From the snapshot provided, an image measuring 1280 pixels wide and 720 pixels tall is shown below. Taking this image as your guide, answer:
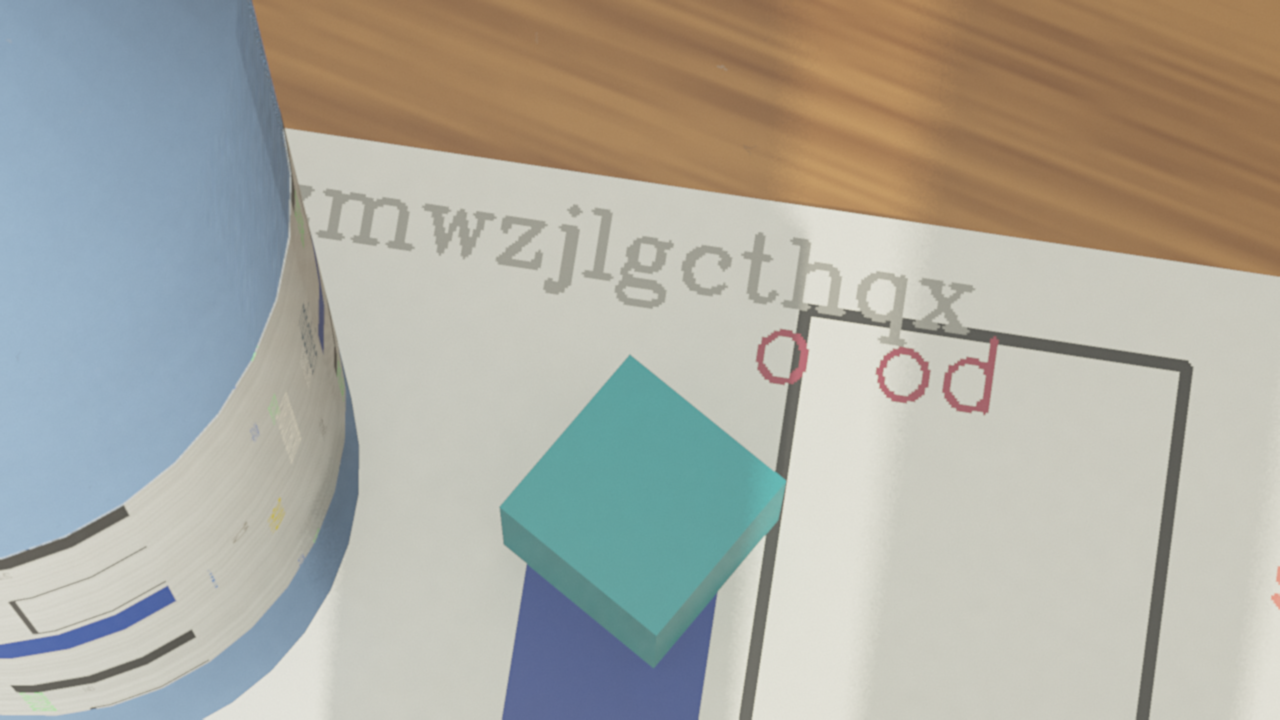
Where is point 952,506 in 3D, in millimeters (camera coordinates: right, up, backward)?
(48, -23, -659)

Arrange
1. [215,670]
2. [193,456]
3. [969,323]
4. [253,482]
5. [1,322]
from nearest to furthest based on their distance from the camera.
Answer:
[1,322], [193,456], [253,482], [215,670], [969,323]

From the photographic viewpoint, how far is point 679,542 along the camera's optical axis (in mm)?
627

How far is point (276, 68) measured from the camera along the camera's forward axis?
2.213 feet

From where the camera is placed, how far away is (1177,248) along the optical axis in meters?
0.669

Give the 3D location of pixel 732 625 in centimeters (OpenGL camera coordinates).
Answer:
(1.4, -4.1, -65.4)

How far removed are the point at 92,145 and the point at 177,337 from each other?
0.050 m

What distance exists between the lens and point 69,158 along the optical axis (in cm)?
41.3

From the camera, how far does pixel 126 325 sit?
0.440 metres

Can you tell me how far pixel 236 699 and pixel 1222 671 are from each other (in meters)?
0.150

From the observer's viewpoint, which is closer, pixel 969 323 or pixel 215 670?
pixel 215 670

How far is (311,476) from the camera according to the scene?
0.588 metres

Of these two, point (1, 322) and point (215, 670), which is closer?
point (1, 322)

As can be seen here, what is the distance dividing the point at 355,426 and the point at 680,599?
0.204 ft

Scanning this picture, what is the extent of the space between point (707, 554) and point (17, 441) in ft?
0.631

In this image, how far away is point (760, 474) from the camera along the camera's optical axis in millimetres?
629

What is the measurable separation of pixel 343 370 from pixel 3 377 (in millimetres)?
208

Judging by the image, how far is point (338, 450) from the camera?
61.3 cm

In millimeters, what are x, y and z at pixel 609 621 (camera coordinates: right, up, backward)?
(-5, -39, -645)

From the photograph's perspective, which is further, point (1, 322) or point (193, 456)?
point (193, 456)

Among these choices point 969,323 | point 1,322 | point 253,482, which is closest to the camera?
point 1,322

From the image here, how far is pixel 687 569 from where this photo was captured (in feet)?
2.053

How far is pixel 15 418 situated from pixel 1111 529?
0.257m
